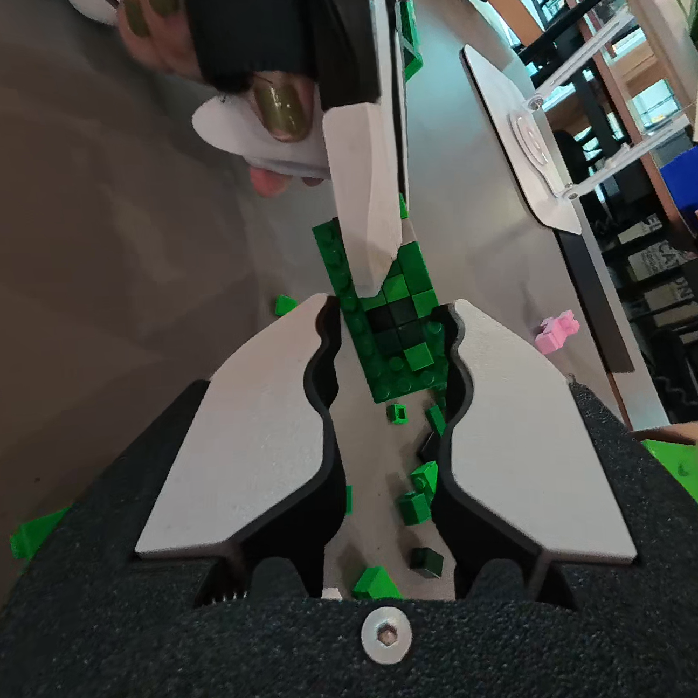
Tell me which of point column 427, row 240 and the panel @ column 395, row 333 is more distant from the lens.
point column 427, row 240
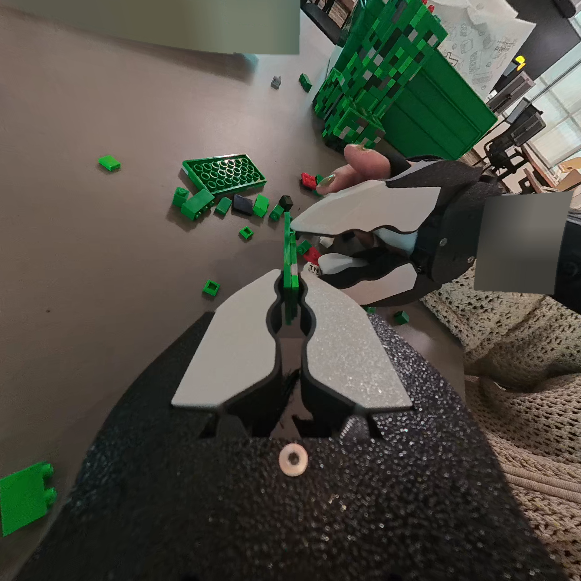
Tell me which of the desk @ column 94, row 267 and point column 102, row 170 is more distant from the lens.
point column 102, row 170
